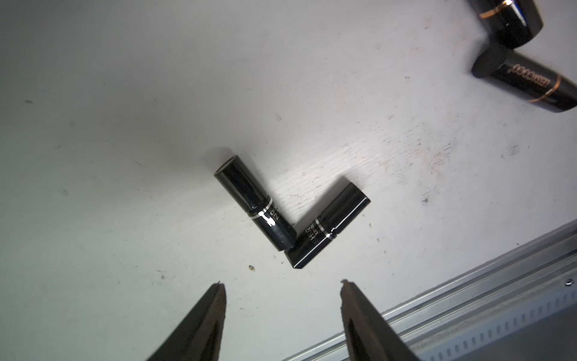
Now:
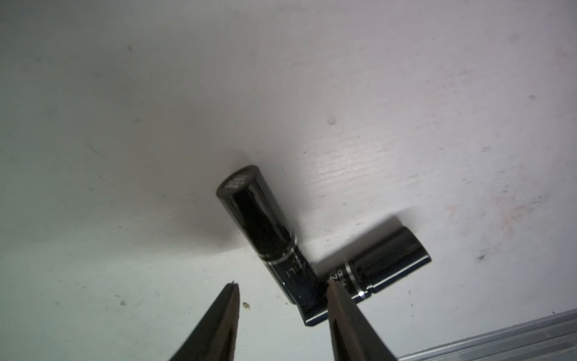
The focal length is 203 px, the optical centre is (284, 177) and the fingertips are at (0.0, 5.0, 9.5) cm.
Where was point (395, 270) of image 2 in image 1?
[348, 212]
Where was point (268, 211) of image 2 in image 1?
[248, 180]
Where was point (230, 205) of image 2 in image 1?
[223, 181]
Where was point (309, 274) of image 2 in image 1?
[289, 230]
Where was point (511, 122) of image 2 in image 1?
[400, 95]
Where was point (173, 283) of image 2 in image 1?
[196, 254]
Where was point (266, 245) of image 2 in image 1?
[250, 203]
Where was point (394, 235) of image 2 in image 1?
[344, 190]
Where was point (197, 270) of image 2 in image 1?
[212, 241]
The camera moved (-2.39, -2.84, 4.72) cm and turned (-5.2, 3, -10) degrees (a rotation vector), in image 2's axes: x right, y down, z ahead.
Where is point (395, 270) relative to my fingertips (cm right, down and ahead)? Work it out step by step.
Same point in image 1: (348, 212)
Lens distortion: small
Corrected for the turn = (348, 212) rotated by (5.2, -3, 10) degrees = (331, 202)
Parallax in y = 202 - 270 = -68 px
Pixels from centre = 202 - 177 = 25 px
Depth = (focal length · move down - pixels from centre · move ahead) / parallax = (203 · (-2.84) - 25 · 4.72) / (-68) = (-576.52 - 118) / (-68) = -694.52 / (-68) = 10.2 cm
Right of the camera ≈ 5.6 cm
Down from the camera ≈ 4.4 cm
Offset = (right, down, depth) - fingertips = (5.6, 4.4, 10.2) - (0.0, 5.0, 9.5) = (5.6, -0.6, 0.7) cm
If I closed now, would that point be between the fingertips? no
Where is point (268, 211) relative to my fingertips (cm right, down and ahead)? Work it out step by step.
Same point in image 1: (248, 180)
Lens distortion: small
Corrected for the turn = (248, 180) rotated by (5.2, -3, 10) degrees = (238, 154)
Parallax in y = 154 - 211 = -57 px
Pixels from centre = 154 - 177 = -23 px
Depth = (focal length · move down - pixels from centre · move ahead) / parallax = (203 · (-2.84) - (-23) · 4.72) / (-57) = (-576.52 - (-108.56)) / (-57) = -467.96 / (-57) = 8.2 cm
Right of the camera = (x - centre x) · depth / focal length = (268 - 284) · 8.2 / 203 = -0.6 cm
Down from the camera = (y - centre y) · depth / focal length = (211 - 177) · 8.2 / 203 = 1.4 cm
Offset = (right, down, depth) - fingertips = (-0.6, 1.4, 8.2) - (0.0, 5.0, 9.5) = (-0.6, -3.6, -1.3) cm
If I closed now, would that point be between the fingertips? no
